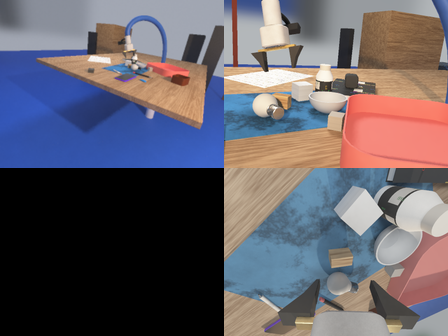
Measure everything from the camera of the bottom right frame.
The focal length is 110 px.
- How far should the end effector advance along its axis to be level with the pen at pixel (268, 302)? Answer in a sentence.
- Looking down the gripper's axis, the fingertips are behind the pen at pixel (268, 302) by 5.8 centimetres.
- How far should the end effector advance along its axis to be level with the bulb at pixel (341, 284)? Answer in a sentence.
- Looking down the gripper's axis, the fingertips are behind the bulb at pixel (341, 284) by 5.5 centimetres.
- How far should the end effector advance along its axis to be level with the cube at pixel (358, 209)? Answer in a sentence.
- Looking down the gripper's axis, the fingertips are behind the cube at pixel (358, 209) by 3.8 centimetres.
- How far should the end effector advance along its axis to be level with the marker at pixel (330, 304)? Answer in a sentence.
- Looking down the gripper's axis, the fingertips are behind the marker at pixel (330, 304) by 10.1 centimetres.
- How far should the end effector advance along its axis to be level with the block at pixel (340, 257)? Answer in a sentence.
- Looking down the gripper's axis, the fingertips are behind the block at pixel (340, 257) by 5.8 centimetres.
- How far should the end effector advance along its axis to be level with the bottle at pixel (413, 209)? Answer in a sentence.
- Looking down the gripper's axis, the fingertips are behind the bottle at pixel (413, 209) by 1.7 centimetres.
